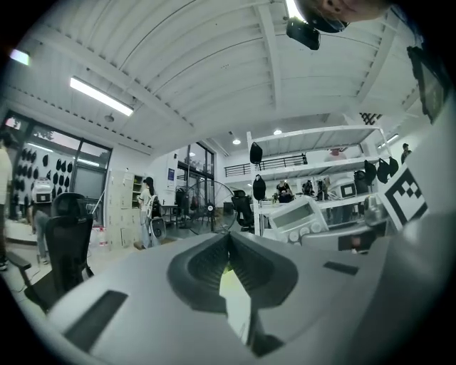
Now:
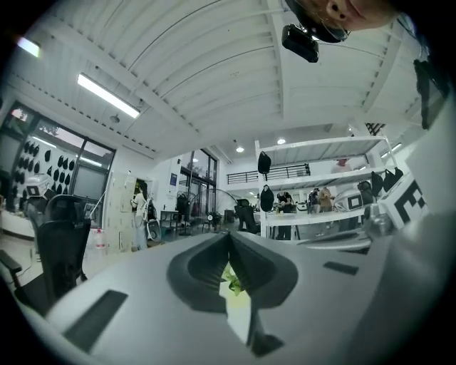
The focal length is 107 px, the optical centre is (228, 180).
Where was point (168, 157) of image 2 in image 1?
[164, 152]
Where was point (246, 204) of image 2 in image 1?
[242, 195]
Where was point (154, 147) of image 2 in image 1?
[149, 143]
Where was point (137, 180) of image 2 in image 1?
[135, 176]
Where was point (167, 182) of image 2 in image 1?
[165, 177]
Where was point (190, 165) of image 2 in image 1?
[187, 160]
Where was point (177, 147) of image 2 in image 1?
[172, 142]
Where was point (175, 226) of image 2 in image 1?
[175, 220]
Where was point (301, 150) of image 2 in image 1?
[293, 139]
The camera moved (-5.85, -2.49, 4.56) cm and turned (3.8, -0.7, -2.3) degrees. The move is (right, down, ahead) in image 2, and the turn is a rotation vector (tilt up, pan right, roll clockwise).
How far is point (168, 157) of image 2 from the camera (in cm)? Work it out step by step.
Same point in image 1: (164, 152)
Lens distortion: too large to triangulate
Estimated depth ≈ 291.0 cm
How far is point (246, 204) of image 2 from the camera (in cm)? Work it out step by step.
Same point in image 1: (242, 195)
Lens distortion: small
Without the rotation = (242, 195) rotated by (-3.8, 0.7, 2.3) degrees = (243, 203)
Shift in x = 243 − 246 = -3 px, too small to triangulate
Estimated depth ≈ 219.3 cm
